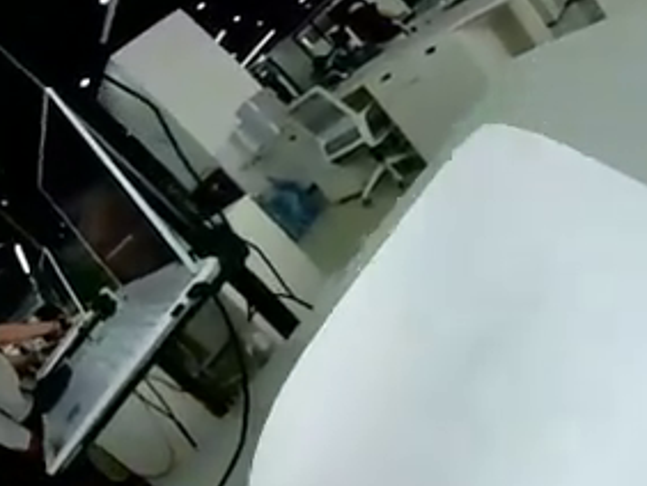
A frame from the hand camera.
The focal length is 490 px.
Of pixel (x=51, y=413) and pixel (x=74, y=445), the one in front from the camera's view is pixel (x=74, y=445).
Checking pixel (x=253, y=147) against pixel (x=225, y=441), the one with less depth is pixel (x=225, y=441).
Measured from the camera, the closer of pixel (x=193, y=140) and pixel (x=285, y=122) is pixel (x=285, y=122).
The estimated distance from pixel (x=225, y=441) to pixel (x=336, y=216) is 3.29 meters.
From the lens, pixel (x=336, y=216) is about 3.71 meters away.
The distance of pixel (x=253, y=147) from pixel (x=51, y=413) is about 3.75 meters.
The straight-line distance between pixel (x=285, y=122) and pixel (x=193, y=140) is 1.11 meters.
